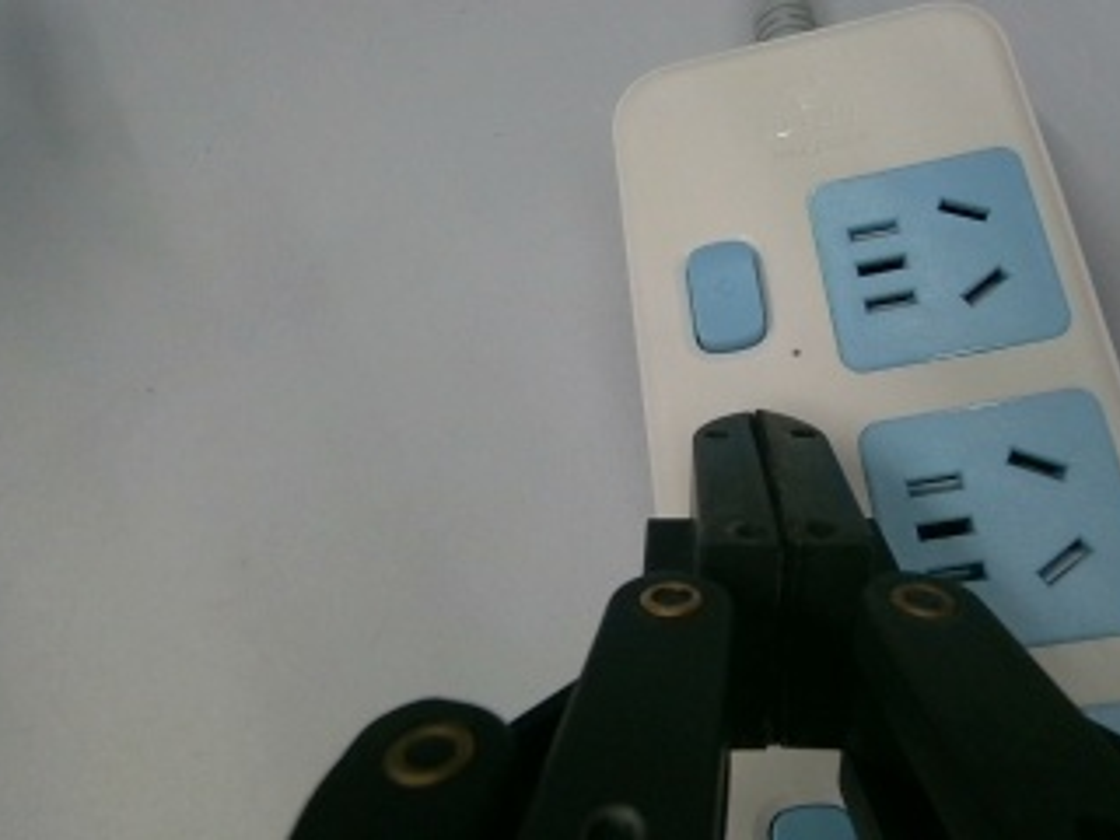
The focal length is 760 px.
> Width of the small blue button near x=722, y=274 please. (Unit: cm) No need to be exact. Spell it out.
one centimetre
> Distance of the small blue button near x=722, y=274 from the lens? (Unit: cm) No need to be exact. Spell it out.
twelve centimetres
